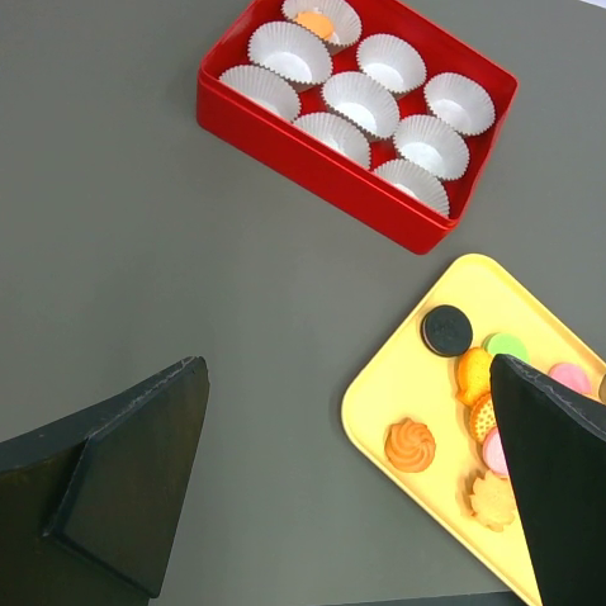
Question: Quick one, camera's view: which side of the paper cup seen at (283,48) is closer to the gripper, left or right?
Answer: right

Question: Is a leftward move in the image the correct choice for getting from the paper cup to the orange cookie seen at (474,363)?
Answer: no

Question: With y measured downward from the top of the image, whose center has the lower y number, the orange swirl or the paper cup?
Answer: the paper cup

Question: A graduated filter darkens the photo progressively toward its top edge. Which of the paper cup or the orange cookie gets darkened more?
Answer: the paper cup

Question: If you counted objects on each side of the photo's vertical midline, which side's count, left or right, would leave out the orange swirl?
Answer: left

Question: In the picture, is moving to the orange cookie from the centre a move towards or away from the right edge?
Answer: towards

